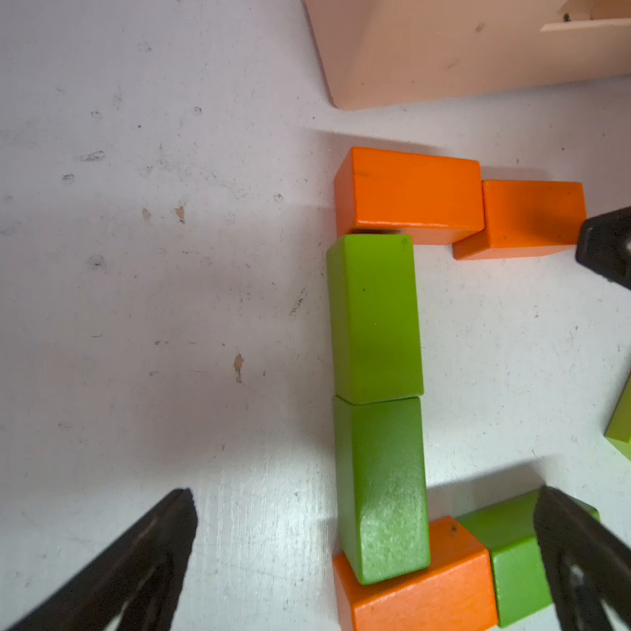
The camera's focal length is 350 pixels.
The lateral correction needed for the beige organizer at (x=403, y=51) is to the right.
The lateral correction needed for the orange wooden block at (x=536, y=213) is to the right.
The lateral offset of the green block at (x=372, y=266) from the gripper fingertips is 4 millimetres right.
Along the gripper's pointing direction, the beige organizer lies ahead of the fingertips by 95 millimetres.
